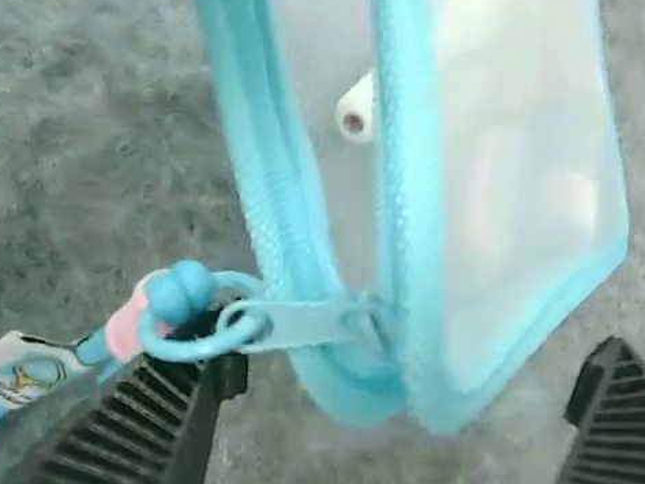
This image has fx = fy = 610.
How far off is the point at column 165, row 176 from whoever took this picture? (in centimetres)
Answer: About 19.4 centimetres
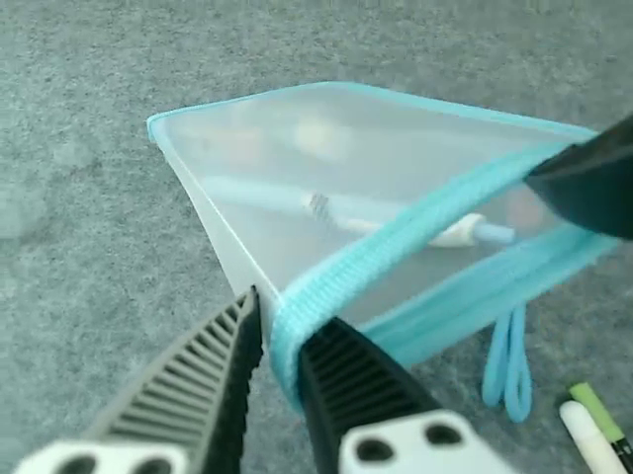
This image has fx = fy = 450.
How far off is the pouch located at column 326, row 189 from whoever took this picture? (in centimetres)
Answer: About 23.4 centimetres
